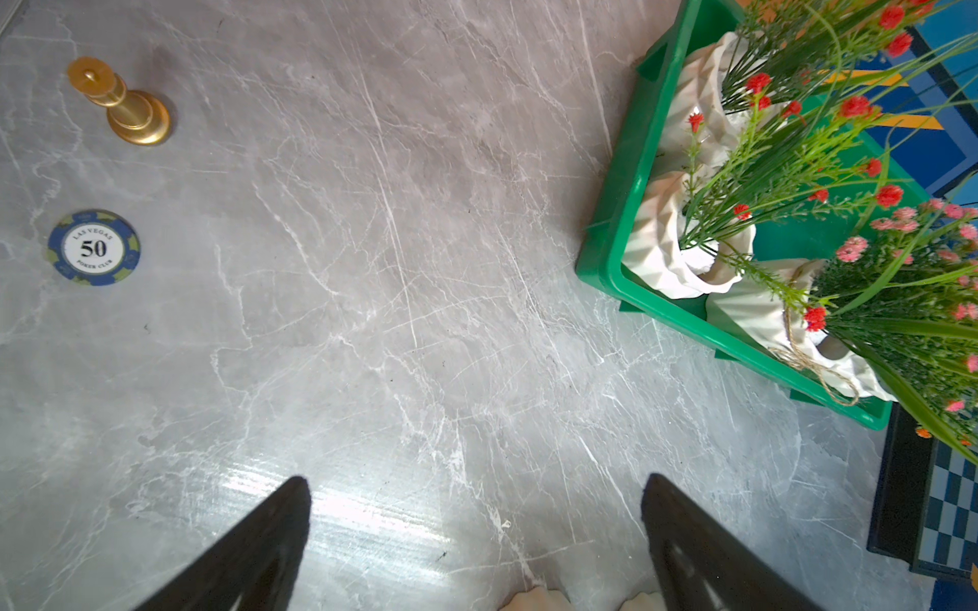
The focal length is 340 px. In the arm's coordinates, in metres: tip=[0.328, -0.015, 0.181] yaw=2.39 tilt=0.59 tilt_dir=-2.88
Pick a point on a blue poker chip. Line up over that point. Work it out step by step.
Blue poker chip: at (93, 243)
Spot straight below the gripper: (403, 379)
Offset right in the image ≈ -0.175 m
Offset up in the image ≈ 0.086 m
Image right, in the arm's axes = (cos(yaw), sin(yaw)) = (cos(2.39), sin(2.39)) = (-0.731, 0.683)
Image up, in the arm's axes = (-sin(yaw), cos(yaw)) = (-0.683, -0.731)
Move = offset right × image right + offset up × image up = -0.175 × (-0.731, 0.683) + 0.086 × (-0.683, -0.731) = (0.069, -0.182) m
Target = tip + move = (0.328, -0.015) + (0.069, -0.182) = (0.397, -0.197) m
Length of the move = √(0.069² + (-0.182)²) = 0.195 m
Lined up already (within 0.02 m)? 0.195 ≥ 0.02, so no
